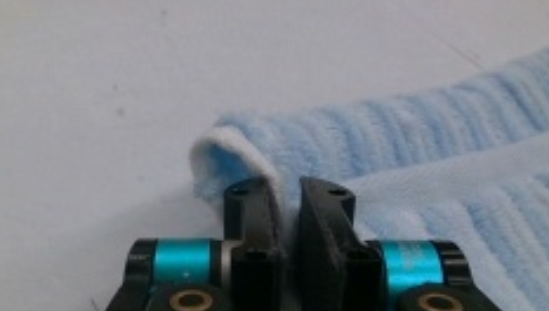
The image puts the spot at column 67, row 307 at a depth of 119 mm.
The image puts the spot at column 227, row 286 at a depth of 81 mm.
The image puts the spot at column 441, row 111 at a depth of 192 mm.
